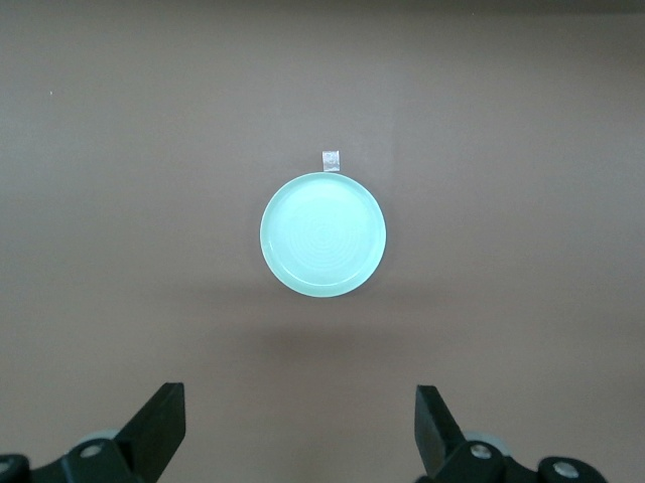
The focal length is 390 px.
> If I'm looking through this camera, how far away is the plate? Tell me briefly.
The camera sees the plate at a depth of 23.3 in.
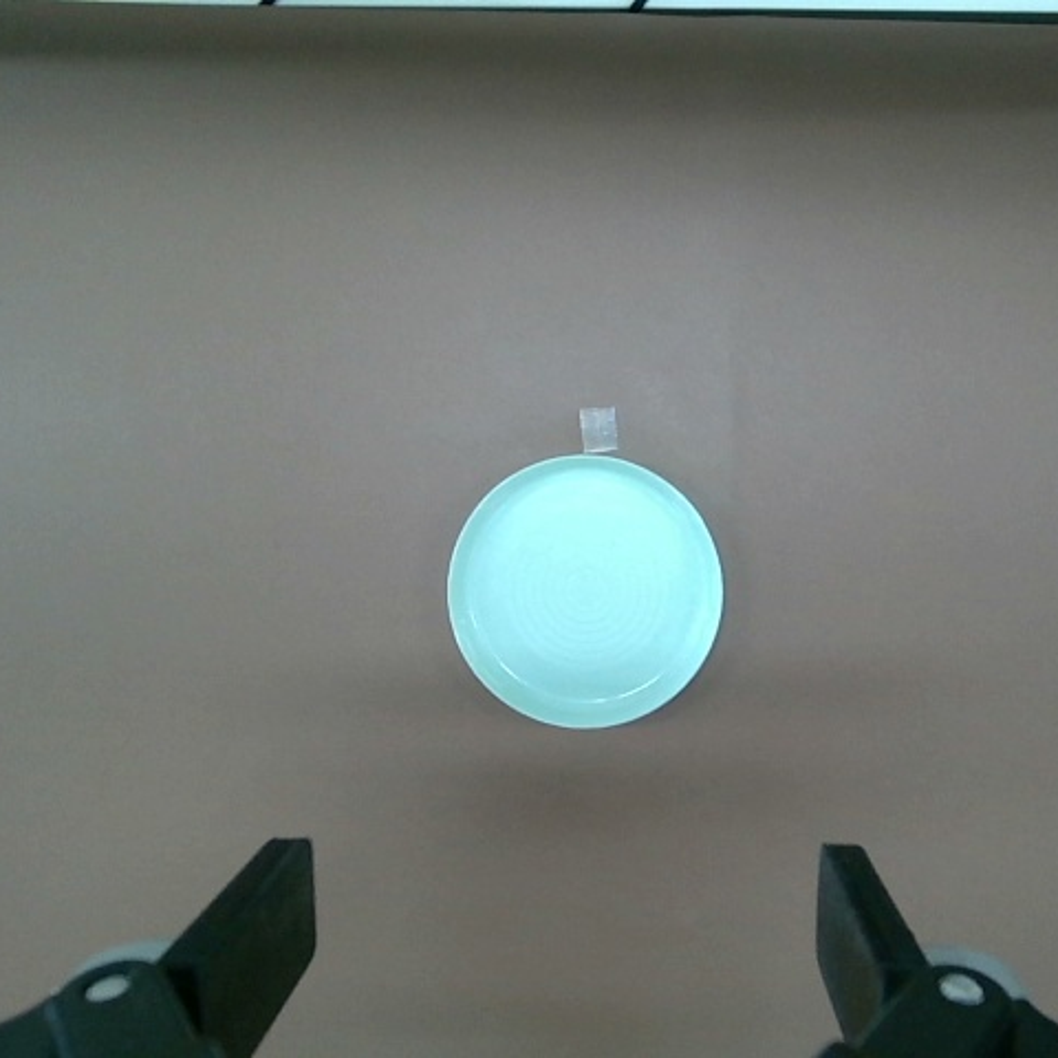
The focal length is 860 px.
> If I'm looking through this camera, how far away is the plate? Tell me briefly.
The camera sees the plate at a depth of 23.4 in.
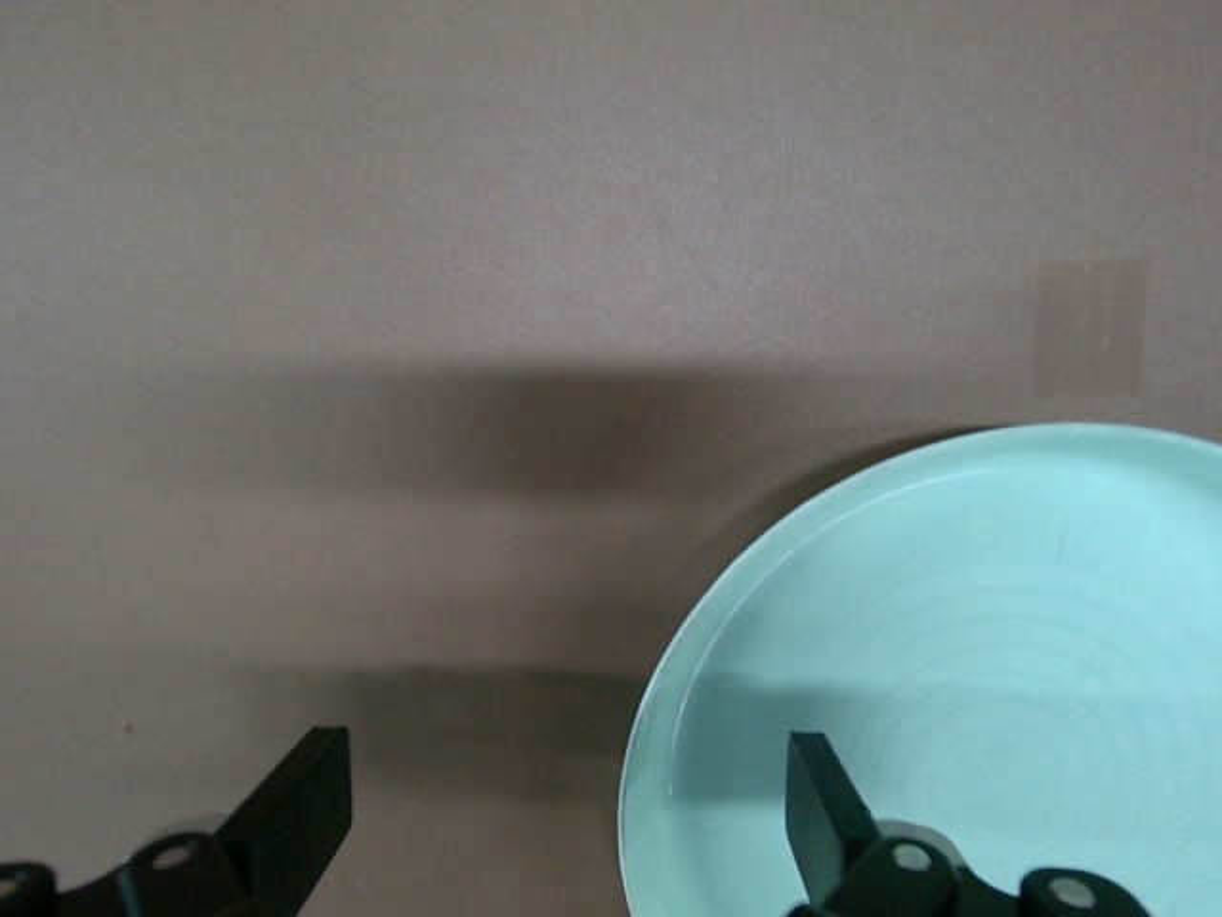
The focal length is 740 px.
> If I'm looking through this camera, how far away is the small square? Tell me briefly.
The camera sees the small square at a depth of 6.5 in.
